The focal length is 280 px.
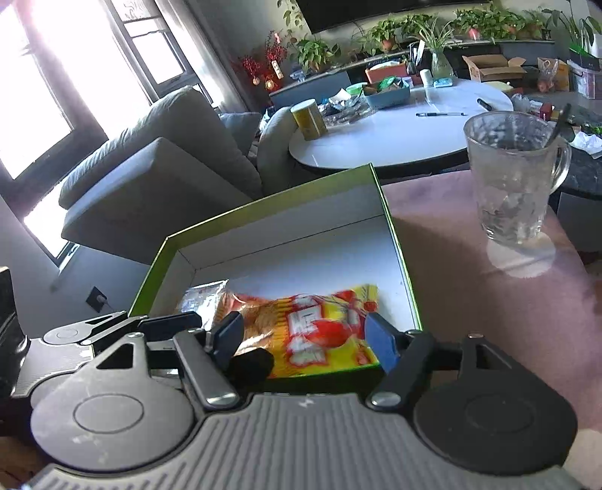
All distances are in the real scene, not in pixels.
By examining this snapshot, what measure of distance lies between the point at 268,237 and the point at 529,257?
29.3cm

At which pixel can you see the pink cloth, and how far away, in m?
(470, 302), 0.200 m

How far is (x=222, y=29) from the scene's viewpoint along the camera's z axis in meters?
1.821

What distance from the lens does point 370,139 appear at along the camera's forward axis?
0.716 m

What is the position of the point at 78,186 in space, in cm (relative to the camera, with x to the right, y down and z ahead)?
(-62.7, -18.2, 57.6)

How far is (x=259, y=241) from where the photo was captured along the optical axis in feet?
1.155

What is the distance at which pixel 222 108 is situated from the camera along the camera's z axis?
6.667ft

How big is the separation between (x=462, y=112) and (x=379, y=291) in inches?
27.23

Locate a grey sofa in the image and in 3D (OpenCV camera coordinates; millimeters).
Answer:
[158, 166], at (-270, -157, 451)

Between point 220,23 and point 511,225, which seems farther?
point 220,23

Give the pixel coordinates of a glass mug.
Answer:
(516, 177)

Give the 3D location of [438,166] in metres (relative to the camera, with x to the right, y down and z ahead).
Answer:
(0.294, -0.187, 0.546)

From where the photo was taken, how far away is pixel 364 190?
29.9 centimetres

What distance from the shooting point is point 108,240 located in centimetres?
70.2

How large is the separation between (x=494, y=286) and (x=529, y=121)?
0.158 m

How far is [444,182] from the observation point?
0.310 metres

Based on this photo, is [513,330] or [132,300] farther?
[132,300]

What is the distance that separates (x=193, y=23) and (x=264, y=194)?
1969 mm

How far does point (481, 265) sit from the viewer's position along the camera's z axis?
217mm

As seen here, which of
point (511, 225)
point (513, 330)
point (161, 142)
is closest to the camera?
point (513, 330)
